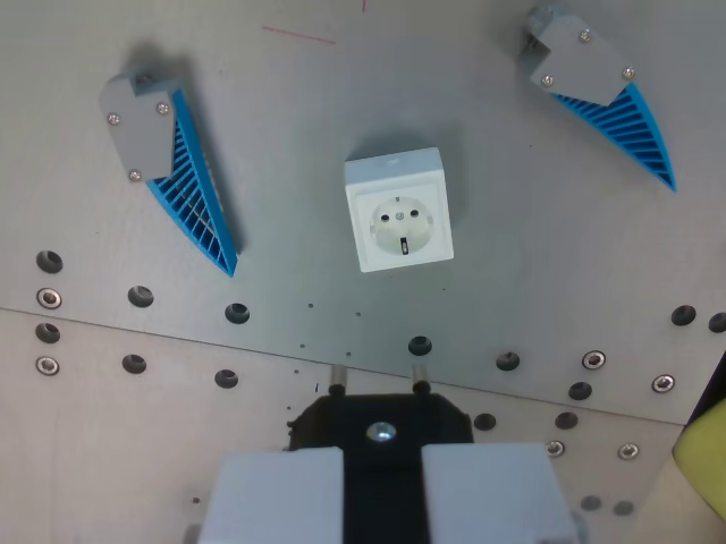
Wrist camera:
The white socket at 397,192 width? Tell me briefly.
The white socket at 397,192 has a width of 60 millimeters.
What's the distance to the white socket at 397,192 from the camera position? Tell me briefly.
The estimated depth of the white socket at 397,192 from the camera is 413 millimeters.
